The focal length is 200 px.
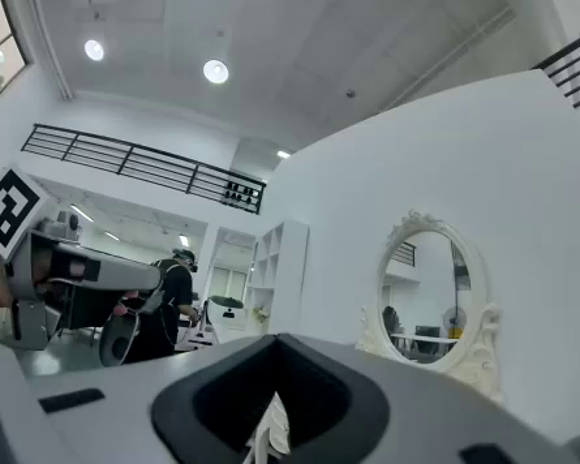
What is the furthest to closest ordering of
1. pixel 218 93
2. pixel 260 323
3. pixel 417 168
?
pixel 218 93
pixel 260 323
pixel 417 168

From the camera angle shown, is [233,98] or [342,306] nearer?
[342,306]

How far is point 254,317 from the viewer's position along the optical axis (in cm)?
197.5

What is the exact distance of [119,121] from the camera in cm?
319.2

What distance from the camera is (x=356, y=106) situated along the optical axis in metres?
4.19

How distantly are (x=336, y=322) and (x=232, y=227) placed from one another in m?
2.96

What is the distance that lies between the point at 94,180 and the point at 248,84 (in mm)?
3756

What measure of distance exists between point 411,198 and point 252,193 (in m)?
3.54

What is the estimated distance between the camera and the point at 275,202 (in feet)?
10.01

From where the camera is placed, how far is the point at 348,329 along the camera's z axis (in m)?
1.04

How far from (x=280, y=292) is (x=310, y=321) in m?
0.34

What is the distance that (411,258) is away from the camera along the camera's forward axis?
851mm

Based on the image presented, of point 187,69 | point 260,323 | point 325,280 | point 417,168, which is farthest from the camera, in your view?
point 187,69

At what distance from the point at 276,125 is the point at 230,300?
4280 millimetres

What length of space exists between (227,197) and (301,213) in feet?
7.28

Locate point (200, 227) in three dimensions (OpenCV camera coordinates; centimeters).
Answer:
(-179.1, -10.2, 368.6)

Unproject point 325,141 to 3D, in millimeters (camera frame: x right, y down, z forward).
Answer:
(407, -1028, 2130)

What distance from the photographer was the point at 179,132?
3.85 meters

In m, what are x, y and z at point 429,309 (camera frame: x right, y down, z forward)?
(0.588, 0.316, 0.702)

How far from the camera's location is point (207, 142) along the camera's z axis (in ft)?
13.59

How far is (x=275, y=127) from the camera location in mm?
4742

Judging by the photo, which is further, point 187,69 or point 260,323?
point 187,69

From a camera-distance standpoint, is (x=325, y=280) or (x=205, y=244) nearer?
(x=325, y=280)
